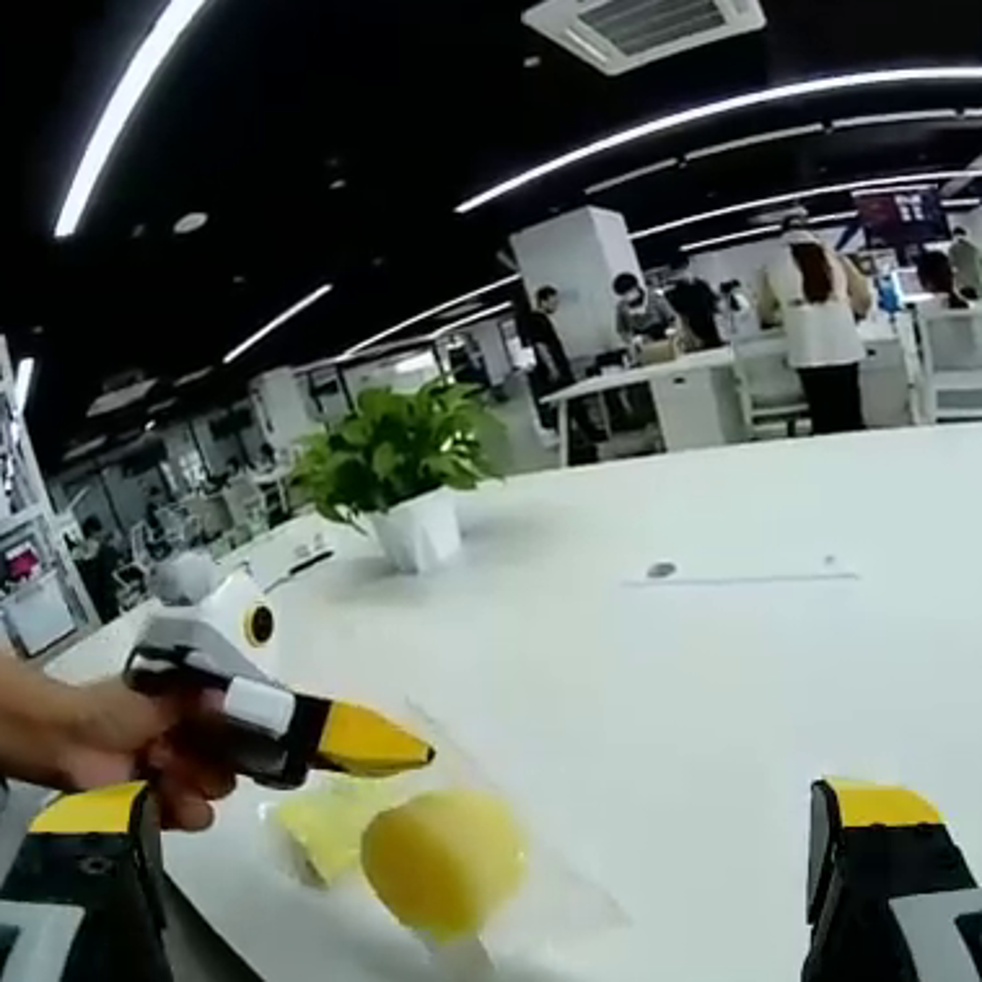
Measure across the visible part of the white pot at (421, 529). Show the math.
True size ~ 14.1 cm
Opposite edges: (383, 549), (458, 520)
Apparent size = sqrt((458 - 383)**2 + (549 - 520)**2) = 80 px
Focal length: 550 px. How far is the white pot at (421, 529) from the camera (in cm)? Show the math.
Depth = focal length * true size / apparent size = 550 * 14.1 / 80 = 96.9 cm
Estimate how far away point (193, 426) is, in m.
5.39
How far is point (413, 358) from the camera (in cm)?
577.7
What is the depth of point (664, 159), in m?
4.07
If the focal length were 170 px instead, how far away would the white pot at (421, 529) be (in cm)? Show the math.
Depth = focal length * true size / apparent size = 170 * 14.1 / 80 = 30.0 cm
